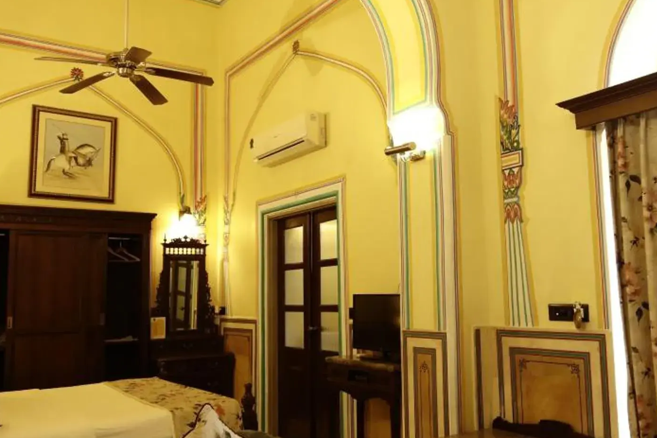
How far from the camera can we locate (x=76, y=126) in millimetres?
6407

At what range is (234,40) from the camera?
692 centimetres

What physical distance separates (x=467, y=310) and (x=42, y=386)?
405cm

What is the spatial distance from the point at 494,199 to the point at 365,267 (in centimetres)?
136

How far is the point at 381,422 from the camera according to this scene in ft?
15.6

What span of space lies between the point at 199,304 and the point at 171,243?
662 millimetres

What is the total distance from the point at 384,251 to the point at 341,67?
1585 mm

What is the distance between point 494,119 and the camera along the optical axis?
151 inches

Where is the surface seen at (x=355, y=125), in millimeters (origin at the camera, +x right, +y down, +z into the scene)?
(224, -726, 5039)

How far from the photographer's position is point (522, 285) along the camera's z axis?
352cm

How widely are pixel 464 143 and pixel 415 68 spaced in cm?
56

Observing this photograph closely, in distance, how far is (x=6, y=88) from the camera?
20.0 ft

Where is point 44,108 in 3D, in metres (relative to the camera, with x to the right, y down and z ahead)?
(-2.64, -1.03, 6.26)

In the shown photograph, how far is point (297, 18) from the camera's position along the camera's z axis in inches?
227

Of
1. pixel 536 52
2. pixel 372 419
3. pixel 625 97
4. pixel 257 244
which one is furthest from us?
pixel 257 244

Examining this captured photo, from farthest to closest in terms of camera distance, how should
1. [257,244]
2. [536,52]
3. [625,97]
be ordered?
[257,244] > [536,52] > [625,97]

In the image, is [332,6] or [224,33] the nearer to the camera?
[332,6]

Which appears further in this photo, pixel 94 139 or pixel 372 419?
pixel 94 139

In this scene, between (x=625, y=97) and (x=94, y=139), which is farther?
(x=94, y=139)

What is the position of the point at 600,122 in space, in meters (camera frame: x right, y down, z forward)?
(1.37, -0.48, 3.15)

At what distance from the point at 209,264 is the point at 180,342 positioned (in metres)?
0.97

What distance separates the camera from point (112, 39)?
666 centimetres

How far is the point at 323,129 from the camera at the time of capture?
17.7ft
